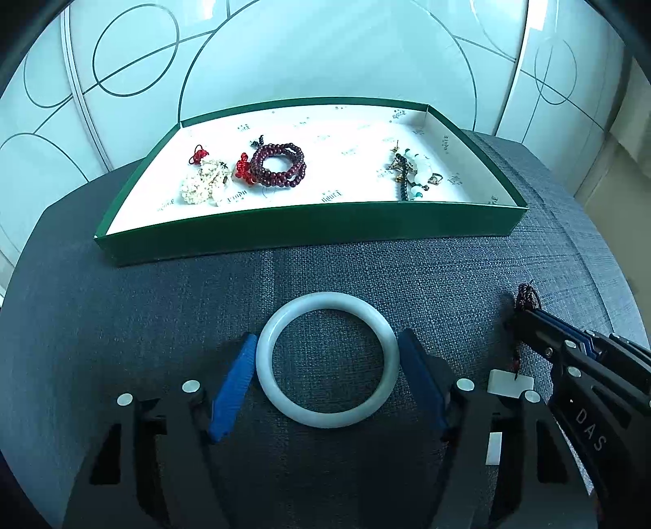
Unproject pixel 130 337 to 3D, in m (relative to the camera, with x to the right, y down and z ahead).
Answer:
(-0.128, 0.042, 0.120)

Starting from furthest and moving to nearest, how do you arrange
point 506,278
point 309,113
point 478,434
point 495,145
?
point 495,145, point 309,113, point 506,278, point 478,434

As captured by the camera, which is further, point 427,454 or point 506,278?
point 506,278

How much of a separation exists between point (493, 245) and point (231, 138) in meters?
0.301

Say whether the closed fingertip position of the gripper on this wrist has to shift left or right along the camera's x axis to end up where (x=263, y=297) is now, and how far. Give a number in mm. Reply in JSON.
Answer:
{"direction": "left", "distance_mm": 37}

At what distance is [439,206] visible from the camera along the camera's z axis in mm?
138

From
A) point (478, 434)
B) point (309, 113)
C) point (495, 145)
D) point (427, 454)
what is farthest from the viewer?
point (495, 145)

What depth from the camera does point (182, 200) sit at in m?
0.191

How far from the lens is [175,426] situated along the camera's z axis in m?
0.052

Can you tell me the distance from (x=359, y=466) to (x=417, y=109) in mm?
366

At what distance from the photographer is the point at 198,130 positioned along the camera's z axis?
0.252 metres

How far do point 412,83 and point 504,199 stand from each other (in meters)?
0.247

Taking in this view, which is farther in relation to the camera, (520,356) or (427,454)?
(520,356)

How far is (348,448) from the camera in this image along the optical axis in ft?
0.309

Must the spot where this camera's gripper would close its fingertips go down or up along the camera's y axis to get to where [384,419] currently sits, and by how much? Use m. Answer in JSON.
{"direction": "down", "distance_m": 0.035}

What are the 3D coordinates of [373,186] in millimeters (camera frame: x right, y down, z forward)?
(38, -71, 197)

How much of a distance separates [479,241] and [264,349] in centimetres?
16.9

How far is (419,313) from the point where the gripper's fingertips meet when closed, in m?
0.054

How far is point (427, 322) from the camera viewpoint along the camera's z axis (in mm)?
132

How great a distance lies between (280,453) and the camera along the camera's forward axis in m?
0.092

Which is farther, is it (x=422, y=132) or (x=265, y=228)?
(x=422, y=132)

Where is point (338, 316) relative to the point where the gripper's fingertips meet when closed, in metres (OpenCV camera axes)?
(0.006, -0.011, 0.003)

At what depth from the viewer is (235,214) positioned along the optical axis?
0.424 feet

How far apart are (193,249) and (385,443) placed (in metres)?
0.160

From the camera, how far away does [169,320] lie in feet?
0.424

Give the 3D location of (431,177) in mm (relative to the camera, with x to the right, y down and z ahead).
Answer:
(93, -86, 200)

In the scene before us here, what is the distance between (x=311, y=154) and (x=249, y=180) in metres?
0.071
